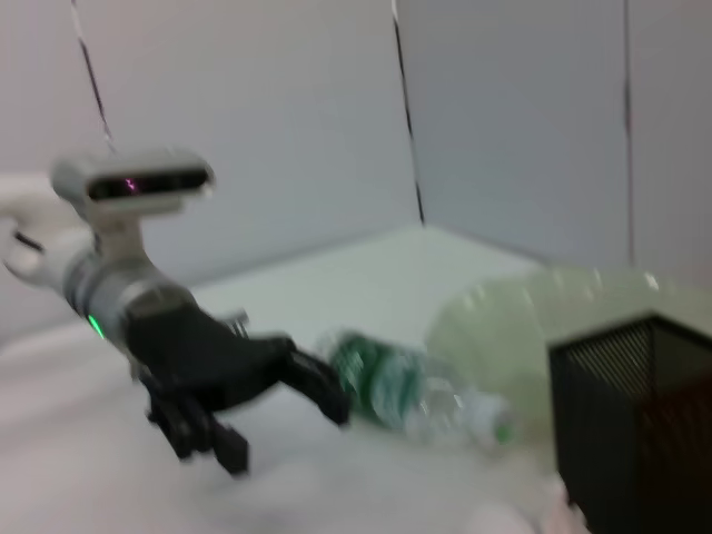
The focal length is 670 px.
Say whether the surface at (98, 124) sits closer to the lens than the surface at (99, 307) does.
nope

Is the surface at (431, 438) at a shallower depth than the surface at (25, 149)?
yep

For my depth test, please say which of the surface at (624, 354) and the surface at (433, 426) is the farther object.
the surface at (433, 426)

